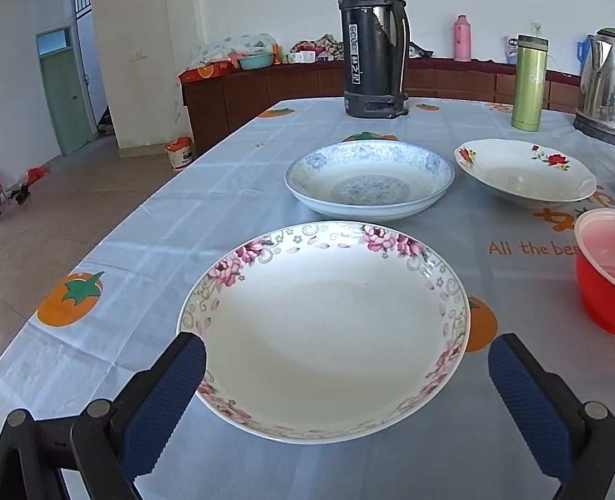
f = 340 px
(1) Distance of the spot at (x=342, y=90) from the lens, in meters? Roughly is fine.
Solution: about 2.2m
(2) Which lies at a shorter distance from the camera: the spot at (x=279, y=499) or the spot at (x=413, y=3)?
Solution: the spot at (x=279, y=499)
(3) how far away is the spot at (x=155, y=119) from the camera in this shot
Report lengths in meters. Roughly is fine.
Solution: about 3.2m
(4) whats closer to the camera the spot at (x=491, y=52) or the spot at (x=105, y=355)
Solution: the spot at (x=105, y=355)
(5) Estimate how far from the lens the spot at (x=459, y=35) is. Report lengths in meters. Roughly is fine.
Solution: about 1.9m
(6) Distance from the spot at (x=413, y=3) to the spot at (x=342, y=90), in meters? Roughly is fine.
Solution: about 0.9m
